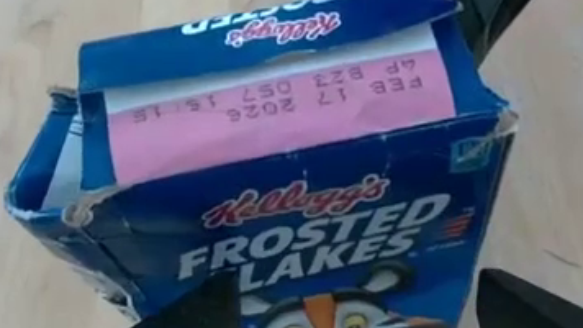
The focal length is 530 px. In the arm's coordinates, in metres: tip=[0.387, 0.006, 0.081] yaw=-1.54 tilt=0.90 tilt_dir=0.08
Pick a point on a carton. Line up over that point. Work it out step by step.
Carton: at (272, 143)
Going straight down, the gripper lands at: (356, 288)
Offset right in the image: about -0.013 m
Offset up in the image: about 0.005 m
Image right, in the arm's axes = (cos(yaw), sin(yaw)) = (cos(-1.54), sin(-1.54)) = (0.031, -1.000)
Image up, in the arm's axes = (-sin(yaw), cos(yaw)) = (1.000, 0.031)
Move = offset right * image right + offset up * image up = -0.013 * (0.031, -1.000) + 0.005 * (1.000, 0.031) = (0.005, 0.013) m
New position = tip + move = (0.387, 0.006) + (0.005, 0.013) = (0.392, 0.019) m
Distance to move = sqrt(0.005^2 + 0.013^2) = 0.014 m
Lined up already (within 0.02 m)? 0.014 < 0.02, so yes
